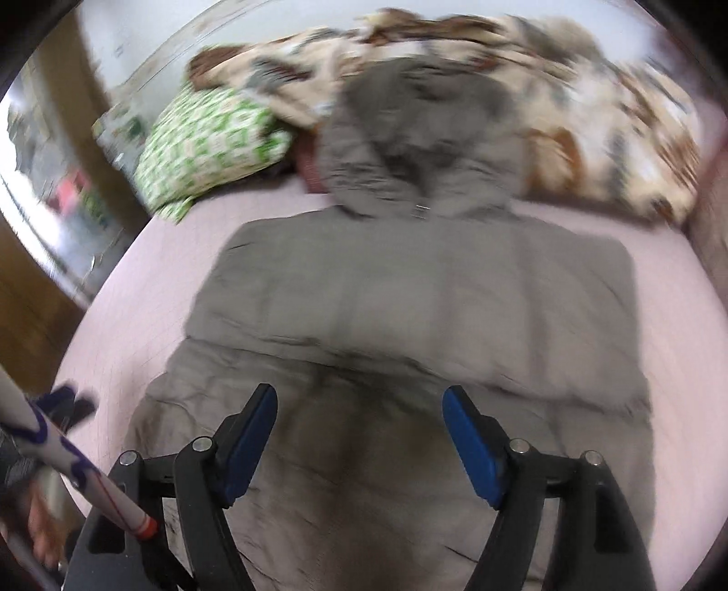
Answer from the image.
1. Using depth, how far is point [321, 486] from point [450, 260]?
19.7 cm
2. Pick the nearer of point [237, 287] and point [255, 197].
Point [237, 287]
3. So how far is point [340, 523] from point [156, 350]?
33.8 cm
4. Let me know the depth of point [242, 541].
14.2 cm
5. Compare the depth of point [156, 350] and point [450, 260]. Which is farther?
Point [156, 350]
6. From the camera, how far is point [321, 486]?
17.2 cm
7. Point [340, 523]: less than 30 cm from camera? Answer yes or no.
Yes
